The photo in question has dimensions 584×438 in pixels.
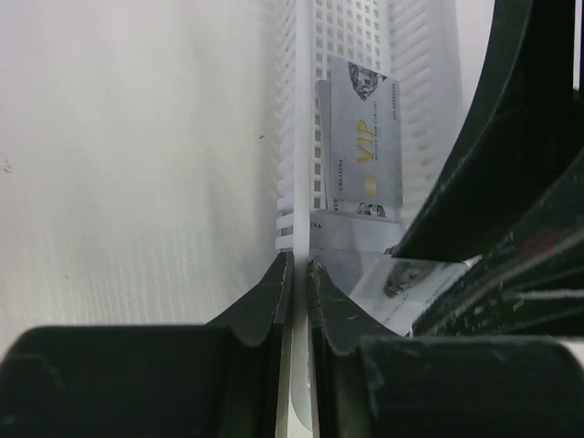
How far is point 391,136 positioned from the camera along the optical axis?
0.222 metres

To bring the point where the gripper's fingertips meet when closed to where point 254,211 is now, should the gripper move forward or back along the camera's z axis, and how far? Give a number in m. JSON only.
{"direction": "forward", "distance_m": 0.036}

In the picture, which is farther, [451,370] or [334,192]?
[334,192]

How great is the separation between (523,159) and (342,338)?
3.94 inches

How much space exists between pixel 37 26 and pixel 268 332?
0.189 m

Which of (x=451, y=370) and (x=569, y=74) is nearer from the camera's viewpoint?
(x=451, y=370)

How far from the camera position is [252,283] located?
0.600 ft

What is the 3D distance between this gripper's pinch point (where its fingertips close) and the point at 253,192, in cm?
5.6

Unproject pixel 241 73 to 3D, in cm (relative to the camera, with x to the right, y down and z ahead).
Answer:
(-3.1, -8.1, 19.6)

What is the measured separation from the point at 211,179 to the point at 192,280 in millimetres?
52

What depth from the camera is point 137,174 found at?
6.84 inches

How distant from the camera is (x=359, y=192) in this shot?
206 mm

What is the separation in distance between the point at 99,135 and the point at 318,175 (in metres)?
0.111

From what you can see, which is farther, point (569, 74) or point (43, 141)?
point (43, 141)

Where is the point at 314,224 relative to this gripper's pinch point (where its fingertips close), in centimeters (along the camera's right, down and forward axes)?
(0.9, -1.7, 4.3)

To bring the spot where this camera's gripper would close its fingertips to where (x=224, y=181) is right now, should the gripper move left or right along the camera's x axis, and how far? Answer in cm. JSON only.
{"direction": "left", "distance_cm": 3.9}

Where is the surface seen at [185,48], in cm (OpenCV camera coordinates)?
(-6.0, -9.2, 19.0)

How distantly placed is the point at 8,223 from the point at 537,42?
0.686 ft

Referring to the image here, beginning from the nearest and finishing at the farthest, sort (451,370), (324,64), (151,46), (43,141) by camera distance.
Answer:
(451,370)
(43,141)
(151,46)
(324,64)

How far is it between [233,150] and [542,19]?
0.139 meters

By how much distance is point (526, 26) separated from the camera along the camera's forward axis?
10.1cm

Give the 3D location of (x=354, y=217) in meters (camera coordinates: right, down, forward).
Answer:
(0.033, -0.001, 0.202)

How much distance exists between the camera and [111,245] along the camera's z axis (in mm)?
166

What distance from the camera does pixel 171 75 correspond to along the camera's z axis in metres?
0.185

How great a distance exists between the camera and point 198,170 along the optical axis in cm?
18.4

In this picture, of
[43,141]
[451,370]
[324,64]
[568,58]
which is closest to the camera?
[451,370]

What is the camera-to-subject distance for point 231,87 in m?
0.194
